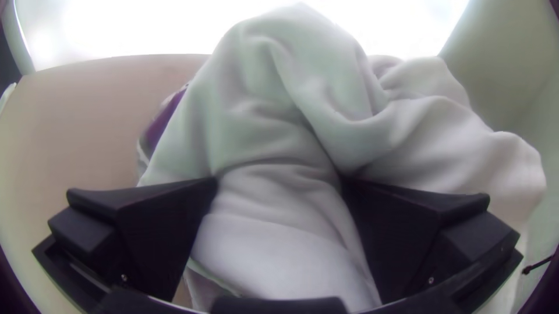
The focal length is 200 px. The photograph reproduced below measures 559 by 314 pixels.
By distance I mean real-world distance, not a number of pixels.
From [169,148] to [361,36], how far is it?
505mm

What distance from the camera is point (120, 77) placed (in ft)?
0.684

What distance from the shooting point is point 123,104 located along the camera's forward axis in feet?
0.618

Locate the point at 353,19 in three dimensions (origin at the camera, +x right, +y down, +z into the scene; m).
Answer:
(0.181, -0.280, 0.411)

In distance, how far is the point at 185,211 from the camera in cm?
7.5

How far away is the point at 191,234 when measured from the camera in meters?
0.081

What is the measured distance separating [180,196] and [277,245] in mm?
44

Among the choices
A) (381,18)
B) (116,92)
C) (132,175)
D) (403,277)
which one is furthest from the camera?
(381,18)

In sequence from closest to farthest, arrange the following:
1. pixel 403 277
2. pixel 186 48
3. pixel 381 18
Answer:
pixel 403 277 < pixel 186 48 < pixel 381 18

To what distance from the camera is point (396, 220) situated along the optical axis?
2.37 inches

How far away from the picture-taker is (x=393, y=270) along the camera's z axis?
5.6 centimetres

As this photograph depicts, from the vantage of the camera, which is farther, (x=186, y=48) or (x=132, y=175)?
(x=186, y=48)

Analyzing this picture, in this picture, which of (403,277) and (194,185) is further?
(194,185)

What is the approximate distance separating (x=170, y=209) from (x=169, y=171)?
0.038 metres

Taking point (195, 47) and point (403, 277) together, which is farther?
point (195, 47)

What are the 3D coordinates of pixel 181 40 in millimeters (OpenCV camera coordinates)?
(-151, -142, 257)

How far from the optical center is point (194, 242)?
82 mm

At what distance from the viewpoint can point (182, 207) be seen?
0.240ft

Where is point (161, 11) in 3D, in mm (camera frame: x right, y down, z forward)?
(-251, -258, 311)

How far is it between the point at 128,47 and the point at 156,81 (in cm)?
13.0

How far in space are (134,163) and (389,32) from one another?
1.917 ft

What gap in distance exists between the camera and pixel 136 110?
187mm

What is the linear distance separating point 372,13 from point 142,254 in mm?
562
